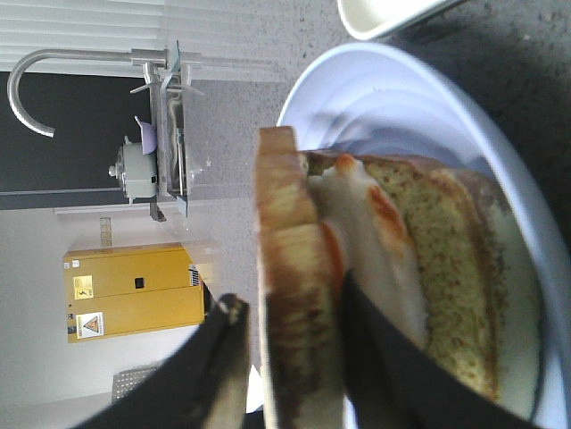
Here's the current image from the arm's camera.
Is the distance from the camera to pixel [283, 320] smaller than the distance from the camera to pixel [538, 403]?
yes
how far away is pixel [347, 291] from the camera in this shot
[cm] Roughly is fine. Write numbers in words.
eleven centimetres
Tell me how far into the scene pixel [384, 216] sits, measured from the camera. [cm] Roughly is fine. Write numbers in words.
fifteen centimetres
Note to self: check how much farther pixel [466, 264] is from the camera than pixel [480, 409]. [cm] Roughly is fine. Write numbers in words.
six centimetres
